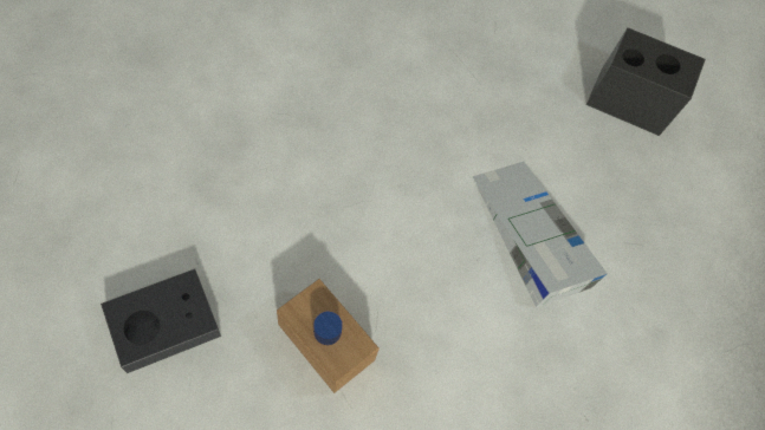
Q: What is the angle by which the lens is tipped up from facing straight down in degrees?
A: 28°.
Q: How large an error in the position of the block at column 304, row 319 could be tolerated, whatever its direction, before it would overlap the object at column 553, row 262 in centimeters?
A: 13.6 cm.
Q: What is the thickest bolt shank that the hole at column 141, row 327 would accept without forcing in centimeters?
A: 2.6 cm.
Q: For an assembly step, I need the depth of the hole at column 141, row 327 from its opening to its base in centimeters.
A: 1.1 cm.
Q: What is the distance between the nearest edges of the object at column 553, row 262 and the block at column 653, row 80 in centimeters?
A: 8.8 cm.
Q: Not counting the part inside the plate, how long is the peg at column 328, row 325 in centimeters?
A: 1.6 cm.
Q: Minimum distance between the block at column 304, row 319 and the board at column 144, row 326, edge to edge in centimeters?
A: 4.4 cm.
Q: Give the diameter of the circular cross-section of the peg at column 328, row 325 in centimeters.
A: 2.0 cm.
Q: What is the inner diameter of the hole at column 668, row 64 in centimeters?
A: 2.1 cm.
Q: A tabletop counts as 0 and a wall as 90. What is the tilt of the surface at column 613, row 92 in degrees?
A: 90°.
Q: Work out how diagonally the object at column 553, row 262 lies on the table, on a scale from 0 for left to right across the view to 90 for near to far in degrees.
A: 69°.
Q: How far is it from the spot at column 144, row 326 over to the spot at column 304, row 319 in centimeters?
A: 12.3 cm.
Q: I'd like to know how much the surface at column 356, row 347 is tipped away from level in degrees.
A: 0°.
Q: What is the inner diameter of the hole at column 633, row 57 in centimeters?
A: 1.9 cm.
